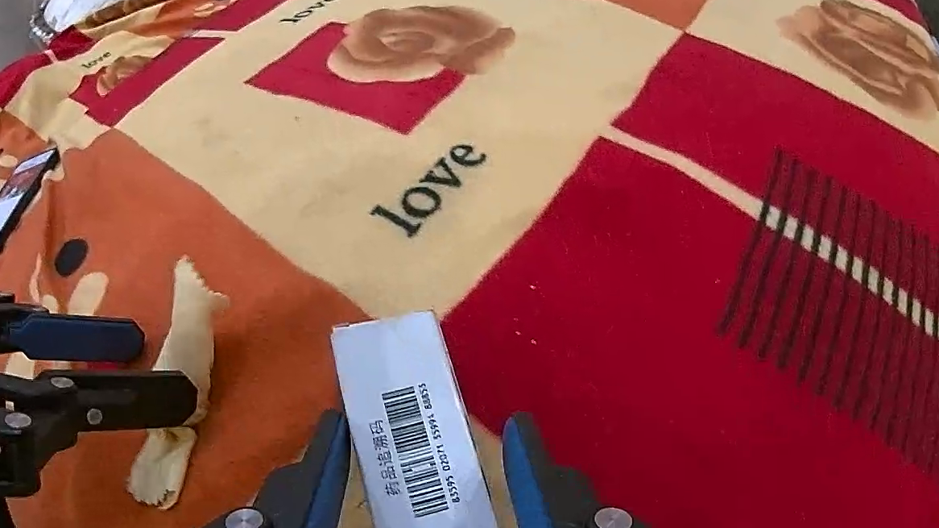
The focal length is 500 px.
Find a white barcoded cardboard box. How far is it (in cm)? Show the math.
Position in the image: (423, 455)
Opposite edges: (360, 470), (473, 440)
Span in pixels = √((473 - 360)² + (470 - 440)²) = 117 px
Physical span ≈ 2.5 cm
Depth = focal length · physical span / span in pixels = 500 · 2.5 / 117 = 10.7 cm
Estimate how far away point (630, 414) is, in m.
0.138
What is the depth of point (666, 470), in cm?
12.6
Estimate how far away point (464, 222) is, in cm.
19.1
